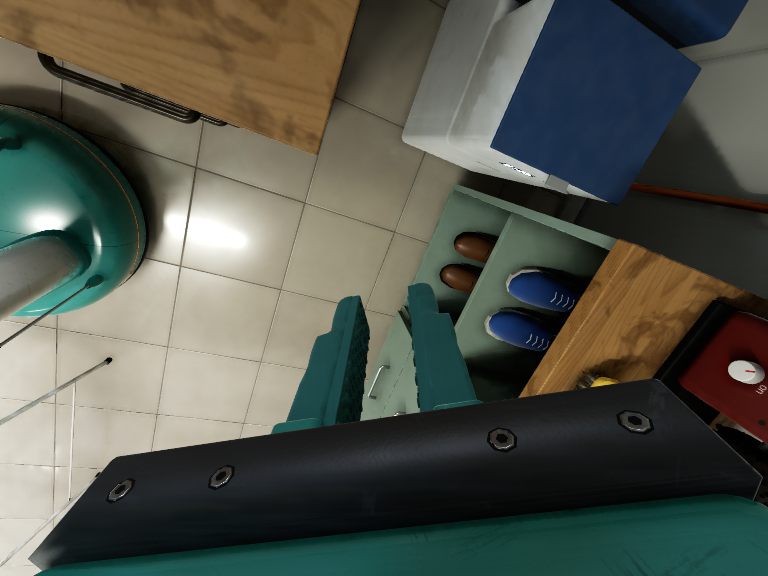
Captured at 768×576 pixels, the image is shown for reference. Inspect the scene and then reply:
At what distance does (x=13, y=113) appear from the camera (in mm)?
765

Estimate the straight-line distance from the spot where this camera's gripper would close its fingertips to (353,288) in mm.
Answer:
1131

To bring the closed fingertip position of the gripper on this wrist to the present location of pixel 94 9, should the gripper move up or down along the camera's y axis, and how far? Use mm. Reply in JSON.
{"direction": "up", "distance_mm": 234}

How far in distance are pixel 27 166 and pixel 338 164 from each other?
755mm

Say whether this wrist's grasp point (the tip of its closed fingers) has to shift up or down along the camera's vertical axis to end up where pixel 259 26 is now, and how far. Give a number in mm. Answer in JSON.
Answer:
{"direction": "up", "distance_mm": 240}

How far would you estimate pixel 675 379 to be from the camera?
572 mm

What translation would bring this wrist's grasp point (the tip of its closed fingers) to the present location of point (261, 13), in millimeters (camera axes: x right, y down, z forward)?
(-109, -249, 135)

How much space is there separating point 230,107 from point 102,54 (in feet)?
0.333

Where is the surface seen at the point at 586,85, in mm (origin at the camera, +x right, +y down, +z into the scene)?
(320, -320, 522)

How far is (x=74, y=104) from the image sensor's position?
88.5cm

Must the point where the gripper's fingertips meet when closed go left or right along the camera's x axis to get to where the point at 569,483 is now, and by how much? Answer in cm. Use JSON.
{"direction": "right", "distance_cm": 2.4}

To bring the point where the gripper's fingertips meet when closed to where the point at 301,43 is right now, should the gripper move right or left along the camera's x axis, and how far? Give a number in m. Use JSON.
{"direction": "left", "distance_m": 0.077}

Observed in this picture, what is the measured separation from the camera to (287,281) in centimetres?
121.2

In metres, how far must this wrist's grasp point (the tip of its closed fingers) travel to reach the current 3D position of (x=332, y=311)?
1.168

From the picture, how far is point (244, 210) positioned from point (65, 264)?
0.466 meters

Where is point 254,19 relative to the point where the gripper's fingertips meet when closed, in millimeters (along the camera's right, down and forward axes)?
(-115, -244, 136)

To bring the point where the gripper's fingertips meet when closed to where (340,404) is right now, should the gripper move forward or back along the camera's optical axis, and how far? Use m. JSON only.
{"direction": "back", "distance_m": 0.062}

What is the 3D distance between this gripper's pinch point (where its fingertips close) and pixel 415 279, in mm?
1046

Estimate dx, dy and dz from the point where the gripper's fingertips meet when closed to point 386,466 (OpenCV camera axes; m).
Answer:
(-0.001, 0.020, -0.097)

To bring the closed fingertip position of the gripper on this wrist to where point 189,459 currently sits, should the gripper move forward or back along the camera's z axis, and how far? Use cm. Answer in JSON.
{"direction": "back", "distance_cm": 8.7}
